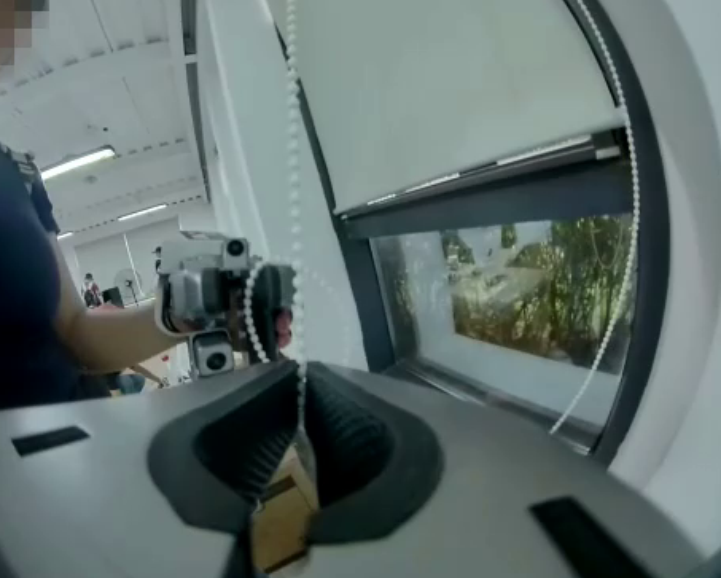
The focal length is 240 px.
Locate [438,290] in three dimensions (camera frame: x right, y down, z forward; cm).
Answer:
(27.5, 0.9, 86.1)

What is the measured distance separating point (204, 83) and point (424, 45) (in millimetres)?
1939

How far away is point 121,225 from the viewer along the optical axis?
11.613 ft

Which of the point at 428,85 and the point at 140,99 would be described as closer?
the point at 428,85

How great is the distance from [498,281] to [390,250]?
0.40m

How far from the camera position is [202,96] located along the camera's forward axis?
4.790 ft

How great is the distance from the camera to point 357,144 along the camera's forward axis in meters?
0.56

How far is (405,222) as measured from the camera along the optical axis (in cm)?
58.6

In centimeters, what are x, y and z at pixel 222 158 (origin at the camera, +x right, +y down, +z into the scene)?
(-91.5, -87.1, 127.4)

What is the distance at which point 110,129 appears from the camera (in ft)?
4.45

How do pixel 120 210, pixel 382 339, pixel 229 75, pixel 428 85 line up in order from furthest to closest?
1. pixel 120 210
2. pixel 382 339
3. pixel 229 75
4. pixel 428 85

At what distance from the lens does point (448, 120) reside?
0.36 m

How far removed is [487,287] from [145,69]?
2572 millimetres

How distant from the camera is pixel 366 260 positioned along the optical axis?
86.2cm

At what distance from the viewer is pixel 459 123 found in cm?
34.6

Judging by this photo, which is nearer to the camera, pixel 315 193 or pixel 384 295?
pixel 315 193

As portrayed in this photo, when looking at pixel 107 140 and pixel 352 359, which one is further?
pixel 107 140

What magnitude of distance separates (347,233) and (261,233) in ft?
0.96

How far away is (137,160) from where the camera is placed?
2.09m

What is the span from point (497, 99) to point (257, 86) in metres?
0.73

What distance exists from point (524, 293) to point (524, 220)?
1.062 ft

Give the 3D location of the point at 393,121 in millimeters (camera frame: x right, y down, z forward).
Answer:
(87, -351, 443)

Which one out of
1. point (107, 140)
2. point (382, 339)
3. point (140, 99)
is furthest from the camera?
point (107, 140)
